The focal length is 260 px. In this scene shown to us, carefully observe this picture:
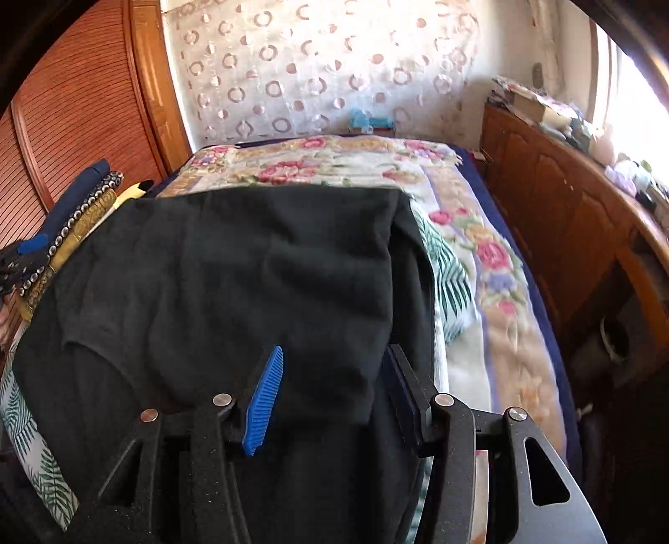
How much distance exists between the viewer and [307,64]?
4.264 ft

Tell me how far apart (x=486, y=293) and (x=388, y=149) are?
0.87m

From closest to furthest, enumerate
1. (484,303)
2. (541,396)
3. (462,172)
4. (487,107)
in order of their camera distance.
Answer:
(541,396)
(484,303)
(462,172)
(487,107)

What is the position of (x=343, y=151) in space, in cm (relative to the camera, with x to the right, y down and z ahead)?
(5.7, -62.4, 108.3)

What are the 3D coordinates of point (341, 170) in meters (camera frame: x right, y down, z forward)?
(0.042, -0.457, 0.955)

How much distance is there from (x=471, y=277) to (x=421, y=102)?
155.9 cm

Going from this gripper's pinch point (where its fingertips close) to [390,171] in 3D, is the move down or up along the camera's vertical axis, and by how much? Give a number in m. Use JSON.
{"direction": "up", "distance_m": 0.486}

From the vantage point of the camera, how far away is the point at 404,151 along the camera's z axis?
105.4cm

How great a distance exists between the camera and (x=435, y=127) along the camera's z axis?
1.51 metres

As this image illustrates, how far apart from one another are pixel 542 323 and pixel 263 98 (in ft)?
6.78

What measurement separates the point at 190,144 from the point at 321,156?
4.947 ft

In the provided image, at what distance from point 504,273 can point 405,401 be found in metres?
0.62

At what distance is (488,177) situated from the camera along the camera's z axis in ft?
4.80

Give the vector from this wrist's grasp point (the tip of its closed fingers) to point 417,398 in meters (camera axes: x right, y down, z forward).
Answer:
(0.027, -0.001, -0.053)

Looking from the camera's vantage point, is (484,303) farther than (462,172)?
No

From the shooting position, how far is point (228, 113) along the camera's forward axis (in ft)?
5.25

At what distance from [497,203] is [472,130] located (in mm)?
611

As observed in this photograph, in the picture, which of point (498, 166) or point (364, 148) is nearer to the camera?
point (364, 148)

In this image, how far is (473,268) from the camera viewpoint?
0.56 metres

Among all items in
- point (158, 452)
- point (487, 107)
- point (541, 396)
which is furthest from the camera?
point (487, 107)

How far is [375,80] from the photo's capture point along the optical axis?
136.0cm

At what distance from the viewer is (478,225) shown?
0.69 metres

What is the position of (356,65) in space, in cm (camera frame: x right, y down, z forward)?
(16.9, -150.2, 128.6)

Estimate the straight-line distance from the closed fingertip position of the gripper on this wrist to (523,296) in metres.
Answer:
0.58

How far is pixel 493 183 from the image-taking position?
1.42 meters

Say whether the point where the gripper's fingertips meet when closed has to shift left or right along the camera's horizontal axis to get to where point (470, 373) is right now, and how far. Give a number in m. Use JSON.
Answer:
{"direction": "right", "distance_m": 0.240}

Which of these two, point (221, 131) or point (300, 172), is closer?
point (300, 172)
